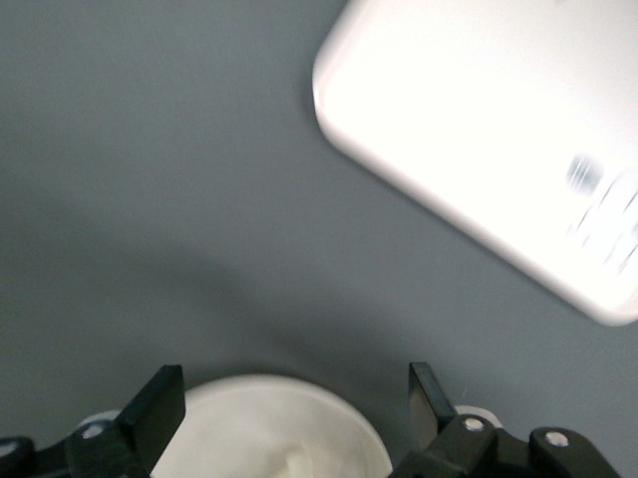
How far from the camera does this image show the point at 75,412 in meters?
0.282

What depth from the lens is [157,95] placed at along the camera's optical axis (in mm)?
249

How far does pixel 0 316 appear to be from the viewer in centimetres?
26.5

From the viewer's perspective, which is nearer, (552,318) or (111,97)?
(111,97)

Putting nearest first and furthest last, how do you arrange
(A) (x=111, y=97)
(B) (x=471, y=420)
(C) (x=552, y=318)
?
(B) (x=471, y=420) < (A) (x=111, y=97) < (C) (x=552, y=318)

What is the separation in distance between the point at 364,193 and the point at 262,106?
0.091 metres

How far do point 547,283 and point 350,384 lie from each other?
16.9cm

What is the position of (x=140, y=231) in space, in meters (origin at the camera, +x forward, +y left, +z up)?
(0.264, 0.125, 0.008)

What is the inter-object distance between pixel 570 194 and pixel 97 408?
38.0 cm

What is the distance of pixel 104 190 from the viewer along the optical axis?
0.843 feet

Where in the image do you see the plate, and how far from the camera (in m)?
[250, 418], 0.286 m

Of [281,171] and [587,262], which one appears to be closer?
[281,171]

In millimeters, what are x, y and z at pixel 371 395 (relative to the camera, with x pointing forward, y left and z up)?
(302, -39, -120)

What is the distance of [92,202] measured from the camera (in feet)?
0.845

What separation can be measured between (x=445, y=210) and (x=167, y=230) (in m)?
0.196

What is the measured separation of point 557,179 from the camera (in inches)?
10.83

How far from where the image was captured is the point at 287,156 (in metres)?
0.264

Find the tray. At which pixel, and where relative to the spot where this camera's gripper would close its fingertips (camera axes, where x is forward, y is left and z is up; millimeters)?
(478,119), offset (102, -119, 148)

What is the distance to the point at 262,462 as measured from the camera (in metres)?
0.298

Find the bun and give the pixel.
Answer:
(299, 465)
